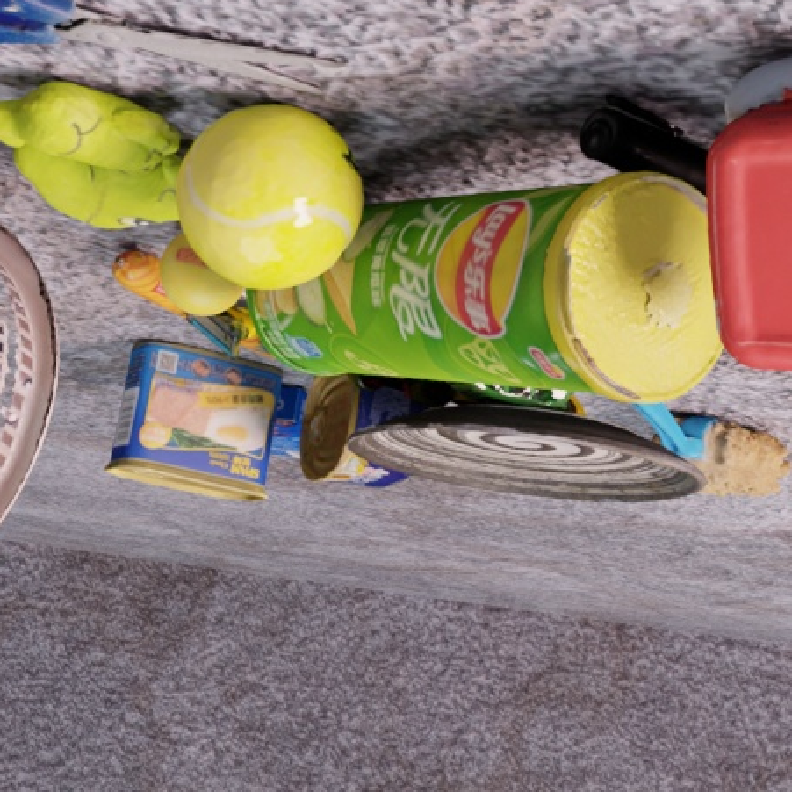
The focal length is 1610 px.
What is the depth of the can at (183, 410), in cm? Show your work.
Opposite edges: (121, 402), (271, 434)
Real size across the line of sight ≈ 9.7 cm
Size in the image = √((271 - 121)² + (434 - 402)²) = 153 px
Depth = focal length × real size / size in the image = 1610 × 9.7 / 153 = 102.1 cm
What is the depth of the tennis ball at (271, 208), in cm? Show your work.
Opposite edges: (177, 196), (363, 196)
Real size across the line of sight ≈ 6.5 cm
Size in the image = 363 - 177 = 186 px
Depth = focal length × real size / size in the image = 1610 × 6.5 / 186 = 56.3 cm
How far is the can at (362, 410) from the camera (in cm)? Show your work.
Opposite edges: (303, 407), (418, 407)
Real size across the line of sight ≈ 6.9 cm
Size in the image = 418 - 303 = 115 px
Depth = focal length × real size / size in the image = 1610 × 6.9 / 115 = 96.6 cm
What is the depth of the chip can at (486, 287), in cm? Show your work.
Opposite edges: (249, 296), (715, 296)
Real size across the line of sight ≈ 16.8 cm
Size in the image = 715 - 249 = 466 px
Depth = focal length × real size / size in the image = 1610 × 16.8 / 466 = 58.0 cm
